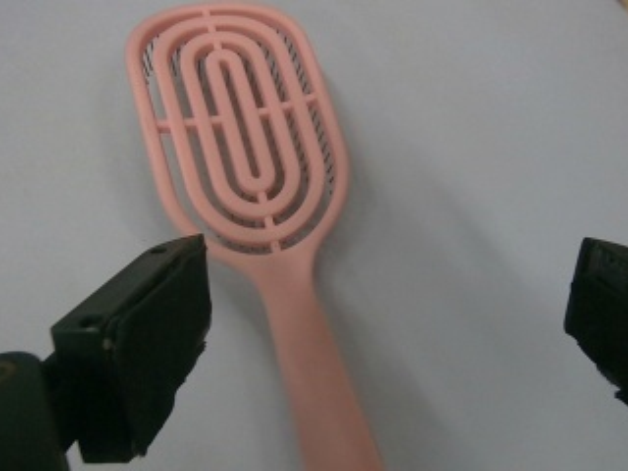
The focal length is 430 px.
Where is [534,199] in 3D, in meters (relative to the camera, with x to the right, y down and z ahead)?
(0.115, -0.019, 0.215)

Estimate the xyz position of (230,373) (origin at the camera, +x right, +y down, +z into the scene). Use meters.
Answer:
(-0.034, 0.057, 0.178)

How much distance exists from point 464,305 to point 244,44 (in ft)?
0.495

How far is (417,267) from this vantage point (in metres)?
0.198

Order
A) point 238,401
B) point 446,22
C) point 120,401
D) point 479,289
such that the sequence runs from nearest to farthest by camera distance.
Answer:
point 120,401
point 238,401
point 479,289
point 446,22

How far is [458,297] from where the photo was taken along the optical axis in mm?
198

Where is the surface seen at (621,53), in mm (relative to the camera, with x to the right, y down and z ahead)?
(186, -110, 244)

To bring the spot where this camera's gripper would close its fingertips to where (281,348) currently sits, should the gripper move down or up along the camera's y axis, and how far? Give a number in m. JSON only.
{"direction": "down", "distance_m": 0.033}

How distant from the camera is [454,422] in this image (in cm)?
18.5

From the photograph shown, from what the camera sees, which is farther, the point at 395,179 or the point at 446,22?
the point at 446,22

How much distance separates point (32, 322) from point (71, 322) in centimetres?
13.4

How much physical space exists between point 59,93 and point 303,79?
10.9 centimetres

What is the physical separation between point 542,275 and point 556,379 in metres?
0.050

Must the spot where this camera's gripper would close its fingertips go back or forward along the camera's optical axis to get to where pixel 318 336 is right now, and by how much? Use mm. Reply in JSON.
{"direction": "forward", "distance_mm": 51}

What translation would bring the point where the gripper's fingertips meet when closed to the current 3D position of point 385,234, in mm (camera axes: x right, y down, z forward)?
(17, -9, 89)

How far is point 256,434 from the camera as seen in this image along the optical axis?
17.5 centimetres

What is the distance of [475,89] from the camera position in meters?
0.224

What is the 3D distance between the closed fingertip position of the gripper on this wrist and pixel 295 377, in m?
0.066

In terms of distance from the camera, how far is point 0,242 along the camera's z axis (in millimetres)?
178

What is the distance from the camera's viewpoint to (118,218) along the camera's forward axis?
18.6 cm

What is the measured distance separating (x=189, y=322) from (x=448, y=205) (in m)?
0.157

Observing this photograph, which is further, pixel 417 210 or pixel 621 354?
pixel 417 210

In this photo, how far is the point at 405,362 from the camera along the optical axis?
0.188 meters

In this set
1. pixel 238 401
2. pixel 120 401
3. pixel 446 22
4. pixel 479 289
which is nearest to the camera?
pixel 120 401

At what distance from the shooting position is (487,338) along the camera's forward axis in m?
0.196

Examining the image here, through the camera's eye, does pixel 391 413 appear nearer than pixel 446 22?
Yes

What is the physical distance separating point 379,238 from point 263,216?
61 mm
